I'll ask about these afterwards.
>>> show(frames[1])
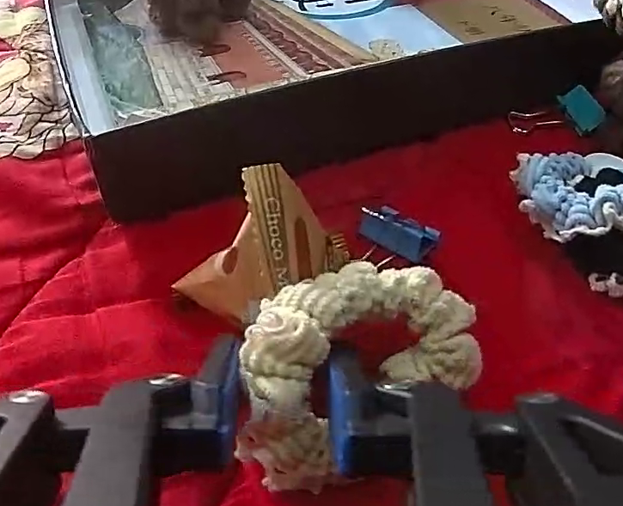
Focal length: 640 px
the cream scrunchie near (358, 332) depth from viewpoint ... 15.7 centimetres
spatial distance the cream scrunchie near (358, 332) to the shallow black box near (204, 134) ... 9.4 centimetres
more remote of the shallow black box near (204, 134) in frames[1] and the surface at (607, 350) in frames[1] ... the shallow black box near (204, 134) in frames[1]
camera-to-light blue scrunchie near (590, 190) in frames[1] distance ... 20.7 centimetres
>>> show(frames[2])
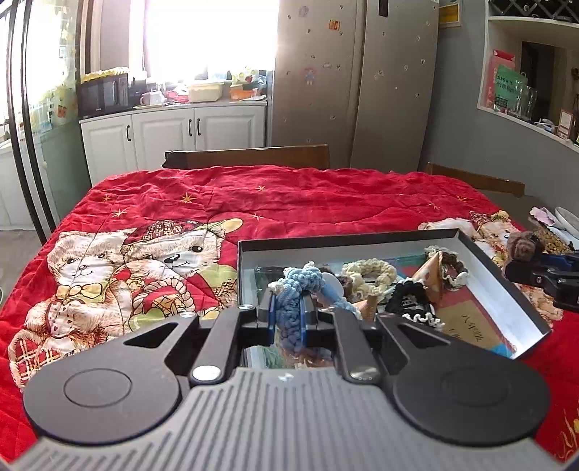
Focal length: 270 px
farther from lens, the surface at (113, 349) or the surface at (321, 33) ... the surface at (321, 33)
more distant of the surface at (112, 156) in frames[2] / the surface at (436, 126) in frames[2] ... the surface at (112, 156) in frames[2]
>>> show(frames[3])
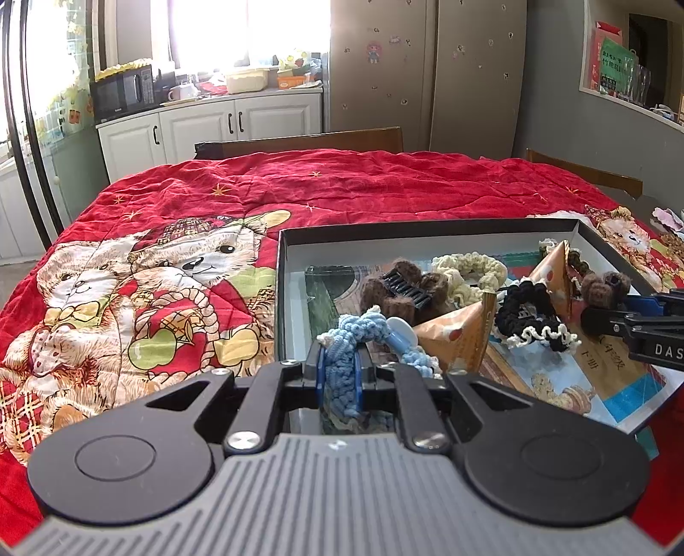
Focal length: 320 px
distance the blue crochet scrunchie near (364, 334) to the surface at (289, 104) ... 159.8 centimetres
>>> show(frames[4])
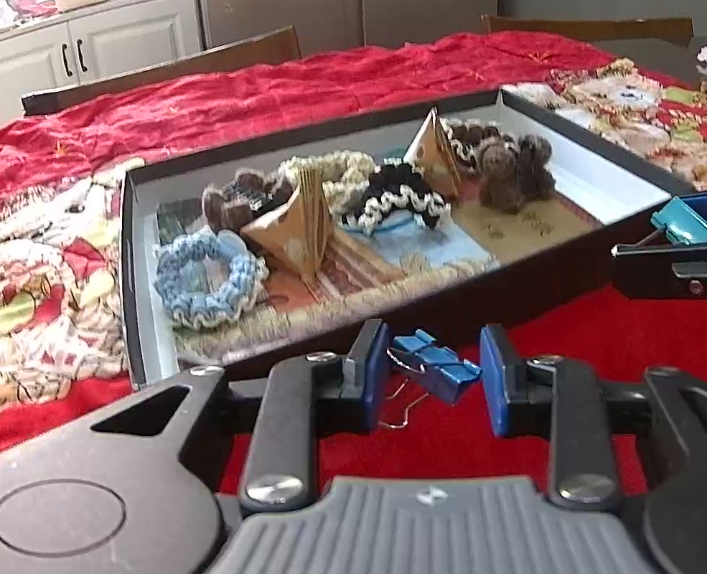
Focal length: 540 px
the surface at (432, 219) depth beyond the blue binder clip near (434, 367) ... 15.9 centimetres
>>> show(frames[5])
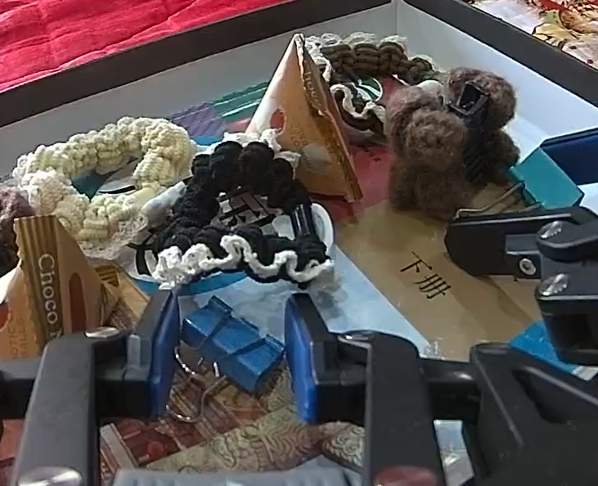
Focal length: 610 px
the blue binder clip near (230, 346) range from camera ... 16.0 centimetres
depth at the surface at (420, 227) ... 20.5 centimetres
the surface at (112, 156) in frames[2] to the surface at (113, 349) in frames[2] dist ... 197.2 centimetres
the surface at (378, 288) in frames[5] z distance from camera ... 18.8 centimetres
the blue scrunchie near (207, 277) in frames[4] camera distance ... 28.3 centimetres
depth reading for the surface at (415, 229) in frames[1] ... 21.8 centimetres
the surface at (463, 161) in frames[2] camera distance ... 115.7 centimetres
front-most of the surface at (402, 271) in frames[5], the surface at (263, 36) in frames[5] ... the surface at (402, 271) in frames[5]
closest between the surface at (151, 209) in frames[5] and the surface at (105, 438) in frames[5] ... the surface at (105, 438) in frames[5]
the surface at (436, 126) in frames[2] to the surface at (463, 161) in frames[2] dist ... 30.5 centimetres
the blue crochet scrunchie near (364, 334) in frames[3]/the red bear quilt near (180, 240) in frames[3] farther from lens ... the red bear quilt
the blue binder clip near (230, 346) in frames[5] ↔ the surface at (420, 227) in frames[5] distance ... 8.1 centimetres
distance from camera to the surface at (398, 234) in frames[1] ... 21.5 centimetres
